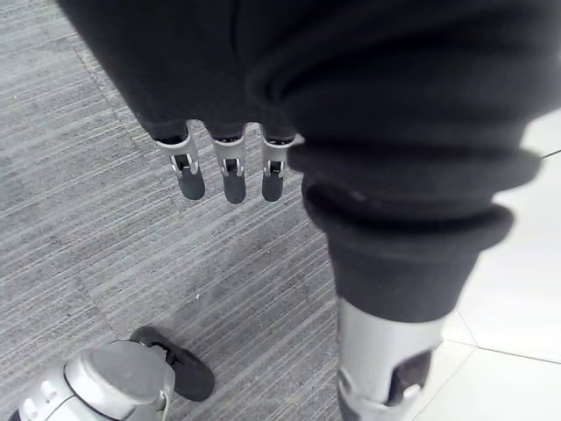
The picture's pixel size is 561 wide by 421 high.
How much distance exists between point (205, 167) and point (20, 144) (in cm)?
33.0

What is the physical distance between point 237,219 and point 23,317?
40.1 centimetres

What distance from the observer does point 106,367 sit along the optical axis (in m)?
0.220

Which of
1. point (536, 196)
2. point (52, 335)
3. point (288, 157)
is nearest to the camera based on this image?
point (288, 157)

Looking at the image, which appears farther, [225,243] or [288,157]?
[225,243]

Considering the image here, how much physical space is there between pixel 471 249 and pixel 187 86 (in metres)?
0.081

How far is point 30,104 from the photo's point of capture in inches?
19.79

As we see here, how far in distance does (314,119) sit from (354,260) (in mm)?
35

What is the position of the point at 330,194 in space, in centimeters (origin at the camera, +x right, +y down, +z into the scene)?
(1.0, -0.6, 6.5)

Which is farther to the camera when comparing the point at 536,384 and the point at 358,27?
the point at 536,384

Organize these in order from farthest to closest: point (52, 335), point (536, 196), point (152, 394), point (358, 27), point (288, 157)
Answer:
point (52, 335) → point (536, 196) → point (152, 394) → point (288, 157) → point (358, 27)

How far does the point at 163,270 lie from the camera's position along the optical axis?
515 millimetres

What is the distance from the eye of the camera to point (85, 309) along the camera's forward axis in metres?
0.474

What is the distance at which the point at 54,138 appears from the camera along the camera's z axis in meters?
0.504

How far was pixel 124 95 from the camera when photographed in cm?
8.3

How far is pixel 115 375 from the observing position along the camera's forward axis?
8.63 inches

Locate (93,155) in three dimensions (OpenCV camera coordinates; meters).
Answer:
(-0.379, -0.121, 0.516)

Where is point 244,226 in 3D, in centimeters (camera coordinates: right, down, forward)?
(-9.5, 1.8, 56.7)

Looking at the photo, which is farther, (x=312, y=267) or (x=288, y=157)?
(x=312, y=267)

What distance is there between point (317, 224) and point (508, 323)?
2.160ft

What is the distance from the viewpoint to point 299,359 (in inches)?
21.92

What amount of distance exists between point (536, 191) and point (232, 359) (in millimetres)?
573

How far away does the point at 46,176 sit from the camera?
1.606 feet
